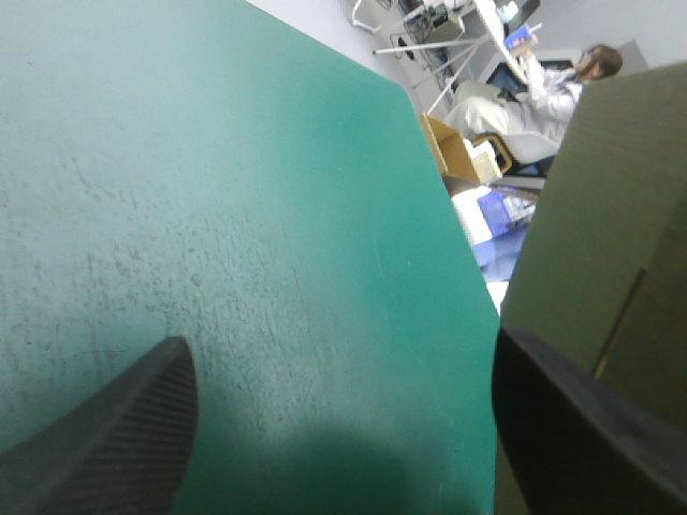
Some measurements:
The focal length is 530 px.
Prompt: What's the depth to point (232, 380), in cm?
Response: 39 centimeters

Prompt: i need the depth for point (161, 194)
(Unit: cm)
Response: 41 centimeters

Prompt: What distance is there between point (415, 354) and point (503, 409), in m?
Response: 0.49 meters

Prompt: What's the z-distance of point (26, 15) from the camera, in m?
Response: 0.39 meters

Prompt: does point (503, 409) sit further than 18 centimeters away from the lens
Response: No

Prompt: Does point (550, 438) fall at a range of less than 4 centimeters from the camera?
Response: No

